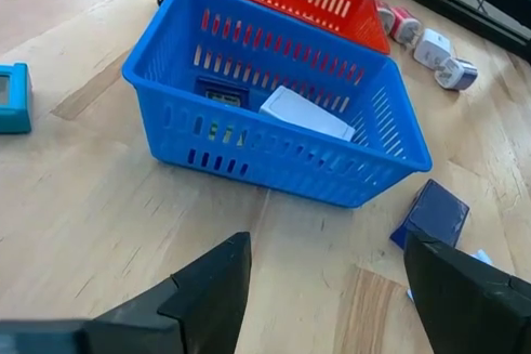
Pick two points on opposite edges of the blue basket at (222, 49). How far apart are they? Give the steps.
True span ≈ 14.7 cm
Edge pixels: (131, 53), (430, 165)
Apparent span = sqrt((430 - 131)^2 + (165 - 53)^2) = 319 px
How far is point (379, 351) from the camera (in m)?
0.168
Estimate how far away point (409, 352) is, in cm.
17.4
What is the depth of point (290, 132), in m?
0.156
